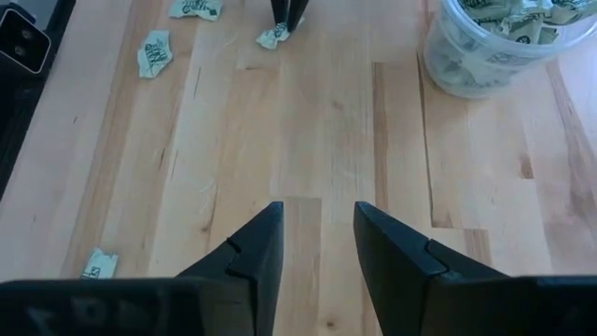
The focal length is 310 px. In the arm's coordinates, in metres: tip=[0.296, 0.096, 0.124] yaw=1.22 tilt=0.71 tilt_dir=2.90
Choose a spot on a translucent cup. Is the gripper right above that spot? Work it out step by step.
Translucent cup: at (476, 60)
Spot straight below the gripper: (326, 249)
Gap right in the image ~ 0.112 m
Gap up in the image ~ 0.126 m
Image right, in the arm's axes = (cos(yaw), sin(yaw)) = (cos(1.22), sin(1.22)) = (0.344, 0.939)
Image up, in the arm's axes = (-sin(yaw), cos(yaw)) = (-0.939, 0.344)
Move = gap right * image right + gap up * image up = 0.112 * (0.344, 0.939) + 0.126 * (-0.939, 0.344) = (-0.080, 0.149) m
New position = tip + move = (0.296, 0.096) + (-0.080, 0.149) = (0.216, 0.245) m
Length of the move = sqrt((-0.080)**2 + 0.149**2) = 0.169 m
Lined up (within 0.02 m)? 0.169 >= 0.02, so no
